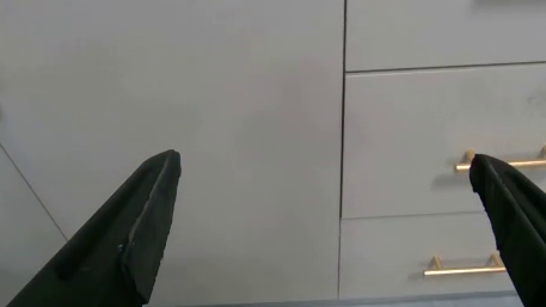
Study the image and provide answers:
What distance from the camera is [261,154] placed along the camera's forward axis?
47.8 centimetres

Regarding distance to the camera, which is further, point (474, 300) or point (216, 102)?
point (474, 300)

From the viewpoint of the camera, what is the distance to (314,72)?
1.302ft

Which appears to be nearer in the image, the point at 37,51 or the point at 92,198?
the point at 37,51

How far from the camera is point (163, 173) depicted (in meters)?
0.113

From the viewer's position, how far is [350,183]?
50.0 cm

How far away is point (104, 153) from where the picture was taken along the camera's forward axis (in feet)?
1.599

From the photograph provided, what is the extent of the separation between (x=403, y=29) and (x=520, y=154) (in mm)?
236

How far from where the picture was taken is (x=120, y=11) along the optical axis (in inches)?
14.47

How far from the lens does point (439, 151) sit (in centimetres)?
45.2

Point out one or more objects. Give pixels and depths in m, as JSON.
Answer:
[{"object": "drawers", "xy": [492, 127], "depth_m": 0.426}]

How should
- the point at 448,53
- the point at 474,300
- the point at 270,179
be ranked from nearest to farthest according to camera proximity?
the point at 448,53 → the point at 270,179 → the point at 474,300

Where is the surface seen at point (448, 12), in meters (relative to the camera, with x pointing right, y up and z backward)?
(0.155, 0.124, -0.343)

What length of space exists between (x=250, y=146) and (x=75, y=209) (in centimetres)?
27.9

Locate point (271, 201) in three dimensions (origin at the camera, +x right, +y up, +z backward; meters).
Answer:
(-0.001, -0.065, -0.534)

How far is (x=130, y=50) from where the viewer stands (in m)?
0.394

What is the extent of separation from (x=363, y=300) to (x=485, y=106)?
46.5cm

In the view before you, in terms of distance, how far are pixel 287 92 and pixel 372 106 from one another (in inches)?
3.57
